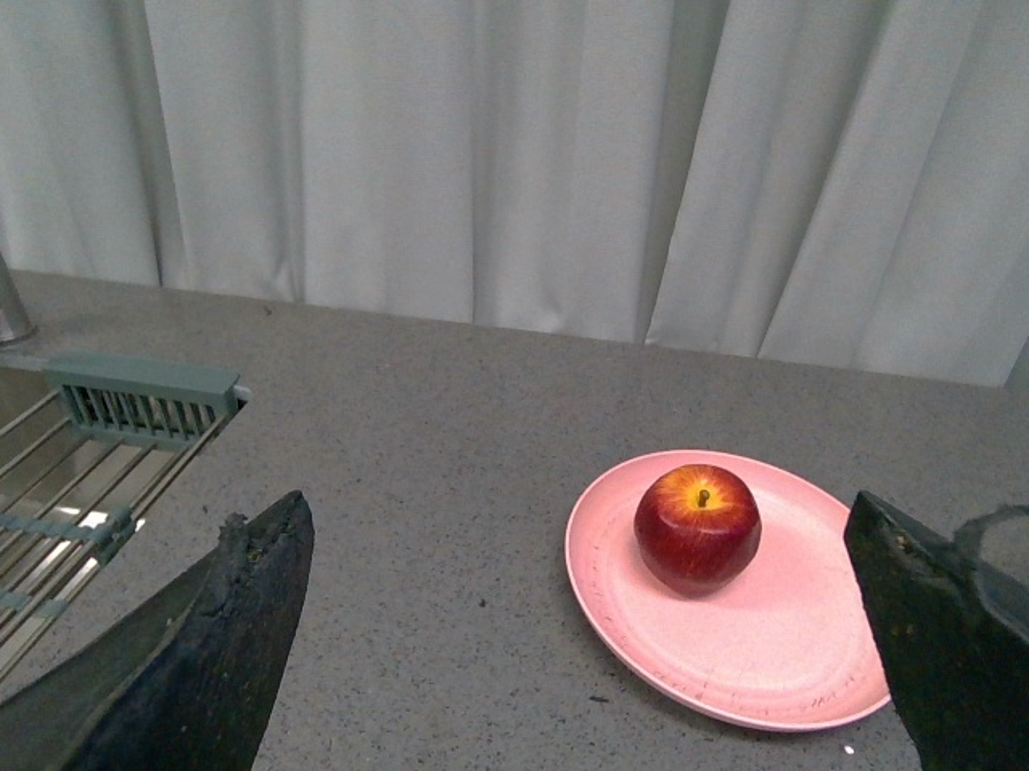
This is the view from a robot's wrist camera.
**Question:** If this picture were projected onto a screen, which side would the plate @ x=774, y=654 be on for the audience in front: left or right?
**Answer:** Right.

**Question:** To centre the apple @ x=698, y=521 in a zoomed-in view, which direction should the image itself be dragged, right or left?
**Answer:** Left.

